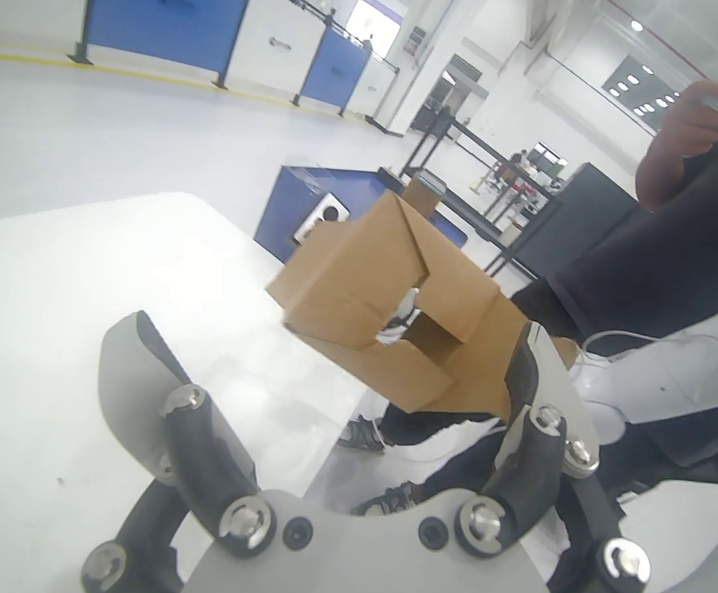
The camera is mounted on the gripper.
From the camera's viewpoint, is the surface at (261, 89) closer in than the carton near (384, 293)? Write 1 for yes and 0 for no. 0
What's the depth of the surface at (113, 468) in this frame (mm)? 324
Please tell me whether the surface at (153, 63) or the surface at (494, 45) is farther from the camera. surface at (494, 45)
